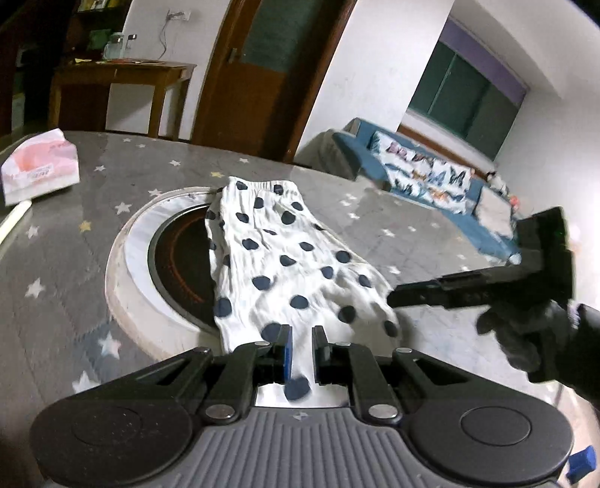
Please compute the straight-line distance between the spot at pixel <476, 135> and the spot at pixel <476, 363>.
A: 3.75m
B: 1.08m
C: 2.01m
A
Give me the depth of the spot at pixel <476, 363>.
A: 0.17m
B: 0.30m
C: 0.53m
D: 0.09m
B
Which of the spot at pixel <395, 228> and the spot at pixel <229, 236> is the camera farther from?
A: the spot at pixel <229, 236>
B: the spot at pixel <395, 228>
B
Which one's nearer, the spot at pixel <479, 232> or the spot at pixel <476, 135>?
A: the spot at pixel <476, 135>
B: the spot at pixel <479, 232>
B
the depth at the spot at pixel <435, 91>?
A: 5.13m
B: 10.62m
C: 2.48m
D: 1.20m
C
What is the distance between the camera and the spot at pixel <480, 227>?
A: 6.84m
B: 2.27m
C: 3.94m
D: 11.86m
B
